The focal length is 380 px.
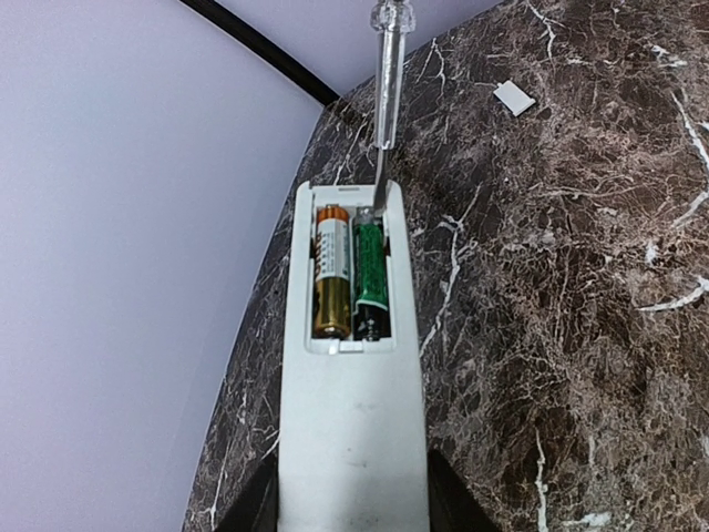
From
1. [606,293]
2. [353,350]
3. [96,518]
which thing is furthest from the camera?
[96,518]

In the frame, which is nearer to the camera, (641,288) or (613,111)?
(641,288)

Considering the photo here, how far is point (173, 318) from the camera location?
1.765 ft

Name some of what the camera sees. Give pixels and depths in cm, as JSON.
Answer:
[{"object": "green battery", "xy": [371, 273], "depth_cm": 10.8}, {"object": "gold battery", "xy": [330, 273], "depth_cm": 10.9}]

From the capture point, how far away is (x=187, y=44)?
1.983 ft

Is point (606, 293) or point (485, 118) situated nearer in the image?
point (606, 293)

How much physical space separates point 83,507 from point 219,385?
11.86 inches

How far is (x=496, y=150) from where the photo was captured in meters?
0.330

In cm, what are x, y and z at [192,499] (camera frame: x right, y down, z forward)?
(-22.4, 33.9, 45.4)

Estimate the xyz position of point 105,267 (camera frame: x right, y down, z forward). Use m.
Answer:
(-0.349, 0.001, 0.479)

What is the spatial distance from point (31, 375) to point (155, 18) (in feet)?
2.147

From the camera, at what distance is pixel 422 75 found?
507 millimetres

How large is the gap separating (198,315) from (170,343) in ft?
0.214

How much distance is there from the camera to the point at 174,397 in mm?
515

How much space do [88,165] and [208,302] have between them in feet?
0.959

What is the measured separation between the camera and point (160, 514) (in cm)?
45.3

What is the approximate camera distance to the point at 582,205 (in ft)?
0.786

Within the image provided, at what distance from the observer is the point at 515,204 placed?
0.289 m
